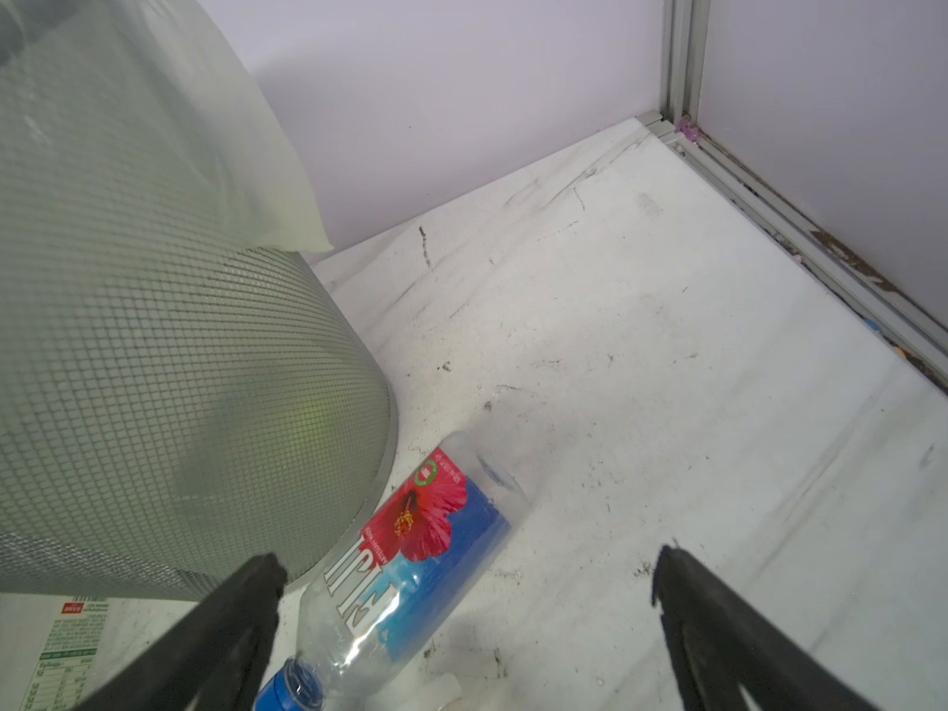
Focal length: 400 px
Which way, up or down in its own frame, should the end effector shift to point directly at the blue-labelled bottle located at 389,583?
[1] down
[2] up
1
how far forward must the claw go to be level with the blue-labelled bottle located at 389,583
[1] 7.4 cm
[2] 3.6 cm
1
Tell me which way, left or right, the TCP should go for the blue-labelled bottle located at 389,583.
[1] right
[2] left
2
